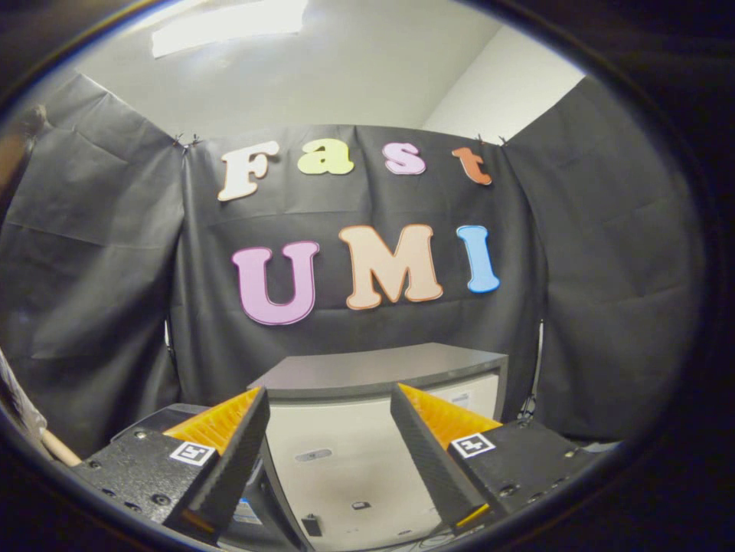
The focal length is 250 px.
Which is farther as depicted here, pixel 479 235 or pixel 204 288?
pixel 479 235

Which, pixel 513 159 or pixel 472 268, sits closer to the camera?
pixel 472 268

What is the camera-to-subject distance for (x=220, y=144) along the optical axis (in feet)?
2.736

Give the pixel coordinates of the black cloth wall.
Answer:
[89, 269]

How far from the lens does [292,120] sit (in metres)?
1.587

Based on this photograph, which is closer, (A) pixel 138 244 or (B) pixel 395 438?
(B) pixel 395 438

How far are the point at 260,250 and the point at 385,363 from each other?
589mm

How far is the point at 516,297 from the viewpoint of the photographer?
33.82 inches

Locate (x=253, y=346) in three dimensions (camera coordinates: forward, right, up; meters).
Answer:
(0.721, -0.363, -0.264)

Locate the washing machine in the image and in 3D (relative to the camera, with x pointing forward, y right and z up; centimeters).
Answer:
(372, 437), at (26.0, 1.6, -23.7)

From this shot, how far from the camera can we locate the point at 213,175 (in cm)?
79.2

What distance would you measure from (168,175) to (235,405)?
108.8 centimetres

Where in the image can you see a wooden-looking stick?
(58, 448)

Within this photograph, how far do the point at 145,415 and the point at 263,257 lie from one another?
2.411 ft

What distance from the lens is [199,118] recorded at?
0.928 metres

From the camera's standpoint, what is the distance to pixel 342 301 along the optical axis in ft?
2.486

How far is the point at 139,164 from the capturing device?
53.6cm

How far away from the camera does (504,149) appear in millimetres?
1103

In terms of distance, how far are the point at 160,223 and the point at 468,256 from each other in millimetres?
1108

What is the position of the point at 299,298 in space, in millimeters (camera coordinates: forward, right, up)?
(754, -209, -80)
